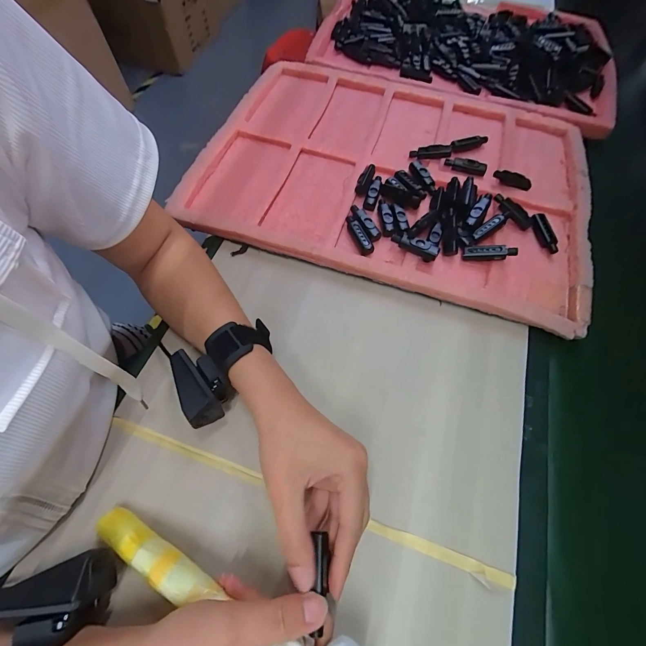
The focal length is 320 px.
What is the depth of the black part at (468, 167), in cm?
44.6
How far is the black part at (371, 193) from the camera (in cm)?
42.0
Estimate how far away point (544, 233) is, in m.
0.388
